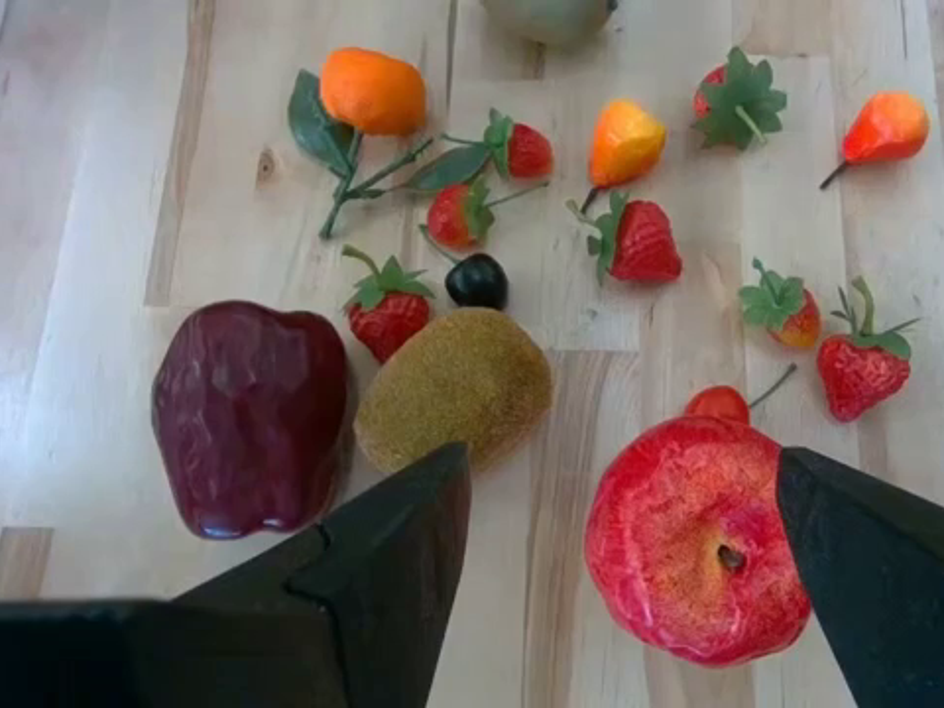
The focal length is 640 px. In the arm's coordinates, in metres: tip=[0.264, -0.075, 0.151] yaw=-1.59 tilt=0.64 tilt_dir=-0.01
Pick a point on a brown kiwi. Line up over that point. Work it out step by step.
Brown kiwi: pixel (457, 386)
Where the gripper would land: (604, 507)
Offset right in the image ≈ -0.048 m
Offset up in the image ≈ 0.040 m
Image right, in the arm's axes = (cos(yaw), sin(yaw)) = (cos(-1.59), sin(-1.59)) = (-0.019, -1.000)
Image up, in the arm's axes = (-sin(yaw), cos(yaw)) = (1.000, -0.019)
Move = offset right * image right + offset up * image up = -0.048 * (-0.019, -1.000) + 0.040 * (1.000, -0.019) = (0.041, 0.047) m
Target = tip + move = (0.264, -0.075) + (0.041, 0.047) = (0.305, -0.028) m
Length of the move = sqrt(0.041^2 + 0.047^2) = 0.062 m
Lined up already (within 0.02 m)? 0.062 >= 0.02, so no
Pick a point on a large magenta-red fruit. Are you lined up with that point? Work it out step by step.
Large magenta-red fruit: pixel (697, 541)
Where the gripper would land: (604, 507)
Offset right in the image ≈ 0.026 m
Offset up in the image ≈ -0.010 m
Image right, in the arm's axes = (cos(yaw), sin(yaw)) = (cos(-1.59), sin(-1.59)) = (-0.019, -1.000)
Image up, in the arm's axes = (-sin(yaw), cos(yaw)) = (1.000, -0.019)
Move = offset right * image right + offset up * image up = 0.026 * (-0.019, -1.000) + (-0.010) * (1.000, -0.019) = (-0.010, -0.026) m
Target = tip + move = (0.264, -0.075) + (-0.010, -0.026) = (0.254, -0.101) m
Length of the move = sqrt((-0.010)^2 + (-0.026)^2) = 0.028 m
Lined up (within 0.02 m)? 0.028 >= 0.02, so no
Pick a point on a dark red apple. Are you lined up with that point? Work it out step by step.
Dark red apple: pixel (248, 412)
Where the gripper would land: (604, 507)
Offset right in the image ≈ -0.116 m
Offset up in the image ≈ 0.031 m
Image right, in the arm's axes = (cos(yaw), sin(yaw)) = (cos(-1.59), sin(-1.59)) = (-0.019, -1.000)
Image up, in the arm's axes = (-sin(yaw), cos(yaw)) = (1.000, -0.019)
Move = offset right * image right + offset up * image up = -0.116 * (-0.019, -1.000) + 0.031 * (1.000, -0.019) = (0.033, 0.115) m
Target = tip + move = (0.264, -0.075) + (0.033, 0.115) = (0.297, 0.040) m
Length of the move = sqrt(0.033^2 + 0.115^2) = 0.120 m
Lined up (within 0.02 m)? 0.120 >= 0.02, so no
